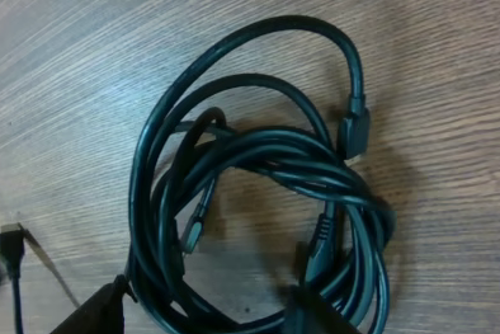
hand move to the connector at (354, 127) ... Right by 63 mm, then up by 7 mm, then forward by 98 mm.
